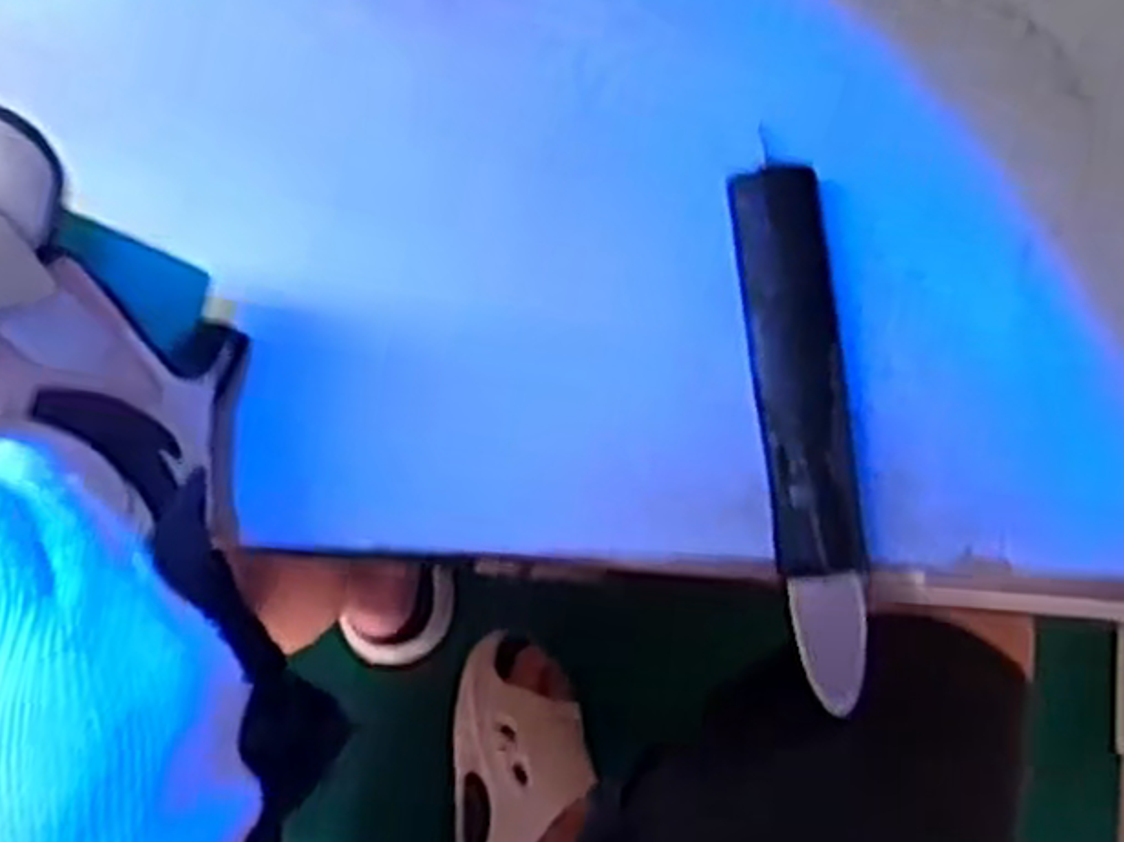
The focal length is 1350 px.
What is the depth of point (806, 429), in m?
0.407
